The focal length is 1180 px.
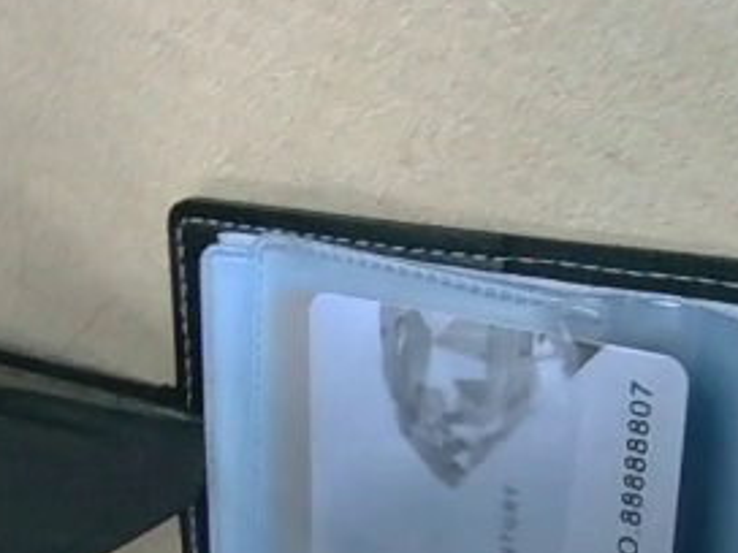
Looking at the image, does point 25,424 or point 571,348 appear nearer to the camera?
point 571,348

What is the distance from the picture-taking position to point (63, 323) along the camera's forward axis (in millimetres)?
210

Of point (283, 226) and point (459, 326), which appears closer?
point (459, 326)

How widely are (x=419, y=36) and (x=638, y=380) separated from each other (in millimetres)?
56

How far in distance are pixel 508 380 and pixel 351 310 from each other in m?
0.024

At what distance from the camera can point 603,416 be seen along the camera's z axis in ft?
0.455

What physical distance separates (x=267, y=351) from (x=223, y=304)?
10 mm

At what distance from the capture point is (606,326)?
0.141m

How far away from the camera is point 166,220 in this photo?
18.9 cm

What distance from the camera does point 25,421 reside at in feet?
0.533

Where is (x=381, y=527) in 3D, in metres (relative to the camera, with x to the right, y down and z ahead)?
(0.002, 0.035, 0.160)

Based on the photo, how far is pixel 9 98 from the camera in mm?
209

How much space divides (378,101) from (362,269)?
2.4 centimetres

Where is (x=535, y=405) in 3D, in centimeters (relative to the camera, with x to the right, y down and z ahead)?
(2.1, 1.6, 14.3)

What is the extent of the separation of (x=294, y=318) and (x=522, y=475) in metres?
0.039

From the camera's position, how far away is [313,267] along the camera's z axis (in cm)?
16.3

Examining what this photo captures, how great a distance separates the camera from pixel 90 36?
0.641ft

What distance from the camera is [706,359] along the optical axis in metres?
0.136

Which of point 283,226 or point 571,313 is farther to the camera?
point 283,226

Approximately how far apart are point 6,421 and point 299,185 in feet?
0.174

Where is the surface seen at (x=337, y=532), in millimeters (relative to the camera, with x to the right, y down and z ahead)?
(-4, 36, 165)
